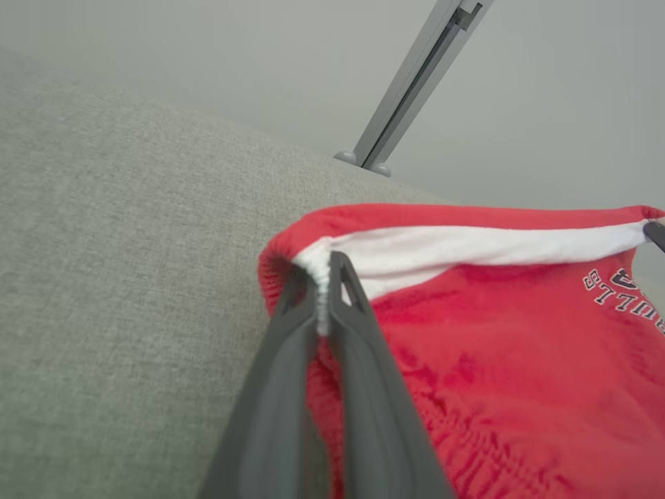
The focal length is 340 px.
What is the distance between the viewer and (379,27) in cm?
43.5

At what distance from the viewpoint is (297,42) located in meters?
0.441

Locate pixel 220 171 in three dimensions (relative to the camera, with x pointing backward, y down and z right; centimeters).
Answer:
(-19.5, -4.5, -6.5)

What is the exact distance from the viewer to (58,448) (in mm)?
86

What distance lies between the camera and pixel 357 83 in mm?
486

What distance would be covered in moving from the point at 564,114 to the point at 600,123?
0.236 feet

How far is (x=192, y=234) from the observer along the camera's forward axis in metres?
0.152

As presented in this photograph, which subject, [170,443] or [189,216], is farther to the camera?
[189,216]

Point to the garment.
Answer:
(512, 347)

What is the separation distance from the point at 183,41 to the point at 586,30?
0.553 m

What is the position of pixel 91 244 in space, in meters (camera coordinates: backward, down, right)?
(-0.128, -0.002, -0.093)

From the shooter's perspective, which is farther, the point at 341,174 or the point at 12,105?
the point at 341,174

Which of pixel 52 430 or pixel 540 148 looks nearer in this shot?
pixel 52 430

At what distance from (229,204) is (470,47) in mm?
463

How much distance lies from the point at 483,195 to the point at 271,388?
66.7 centimetres

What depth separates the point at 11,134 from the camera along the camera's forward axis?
5.91 inches

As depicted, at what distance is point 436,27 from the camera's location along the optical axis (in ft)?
1.457

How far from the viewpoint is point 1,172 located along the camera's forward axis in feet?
0.438
